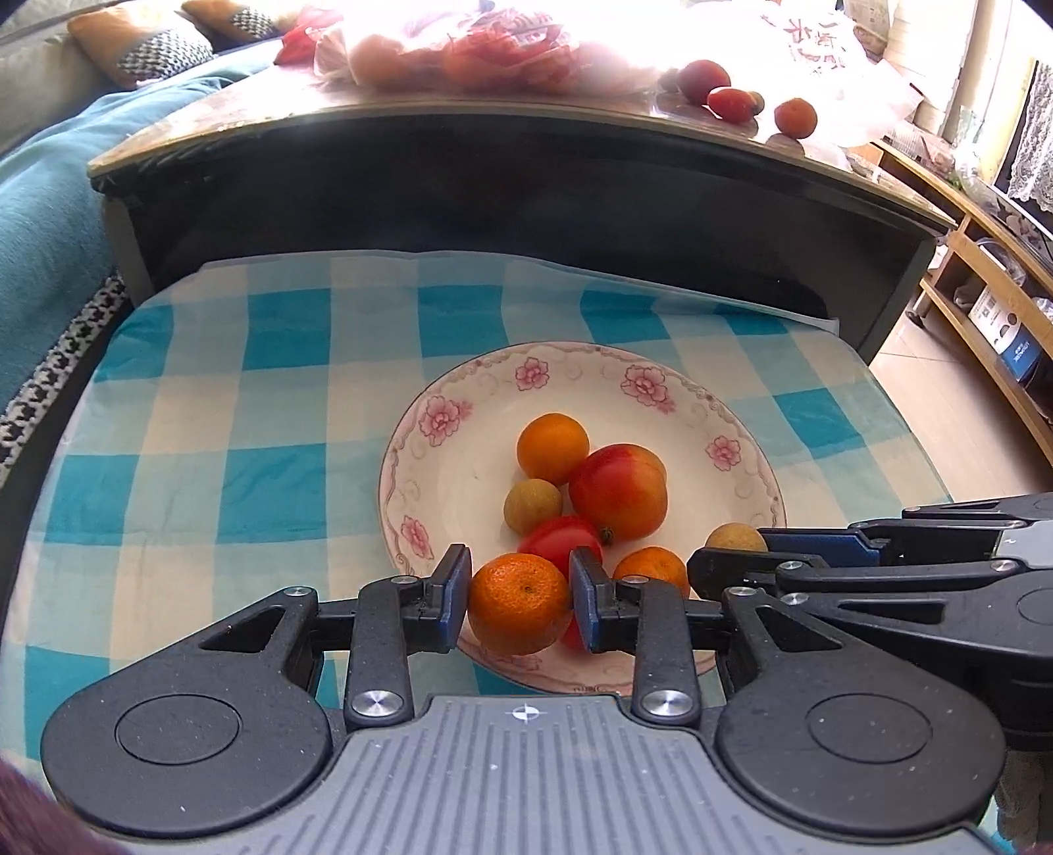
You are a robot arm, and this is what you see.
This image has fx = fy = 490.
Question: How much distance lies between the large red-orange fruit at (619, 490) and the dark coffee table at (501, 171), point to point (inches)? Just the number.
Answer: 7.6

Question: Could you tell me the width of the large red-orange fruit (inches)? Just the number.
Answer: 1.6

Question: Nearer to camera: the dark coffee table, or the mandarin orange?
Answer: mandarin orange

